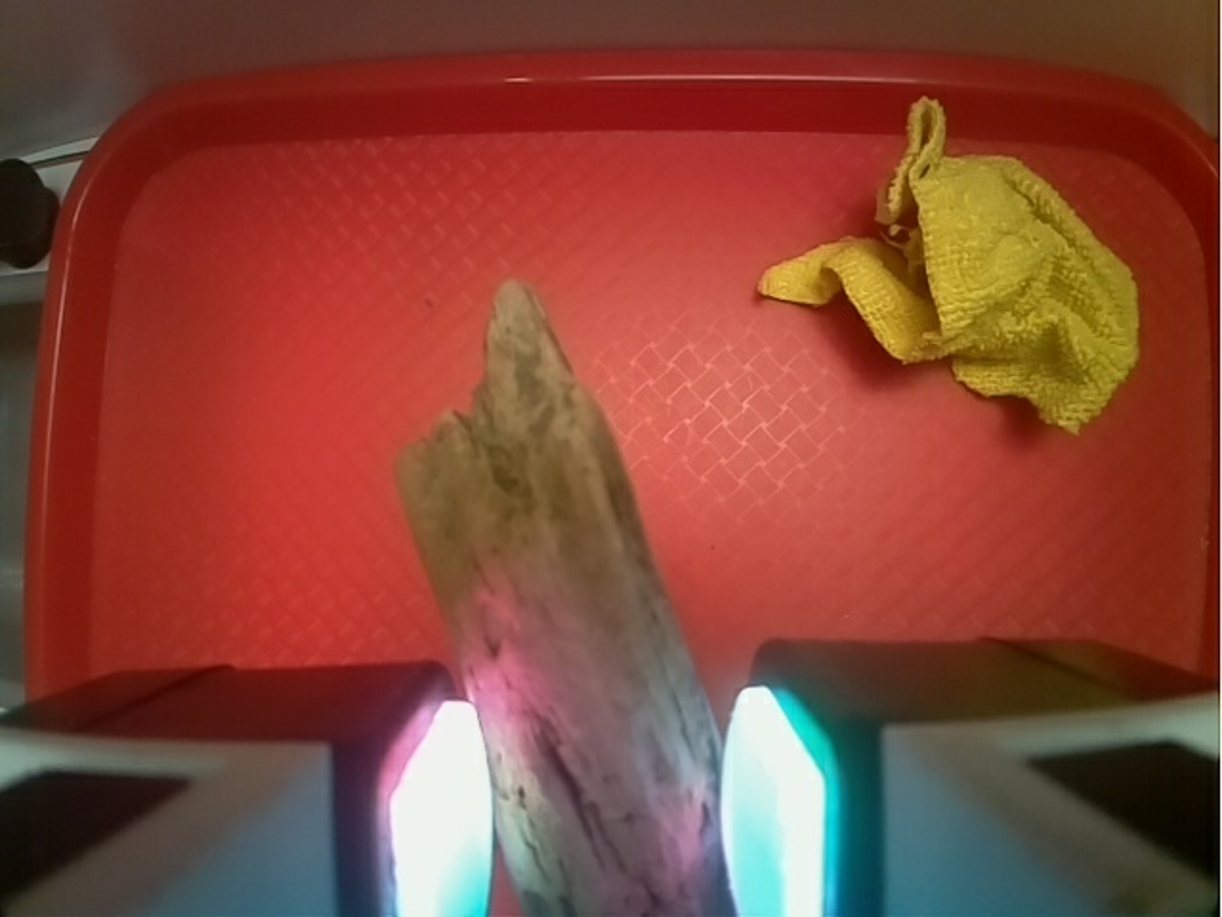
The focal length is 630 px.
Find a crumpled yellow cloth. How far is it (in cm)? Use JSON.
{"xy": [991, 276], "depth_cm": 14.1}
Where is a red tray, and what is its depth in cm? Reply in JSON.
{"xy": [285, 383], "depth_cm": 21.0}
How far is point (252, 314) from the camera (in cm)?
21.2
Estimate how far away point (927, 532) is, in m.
0.183
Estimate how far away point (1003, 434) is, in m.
0.181
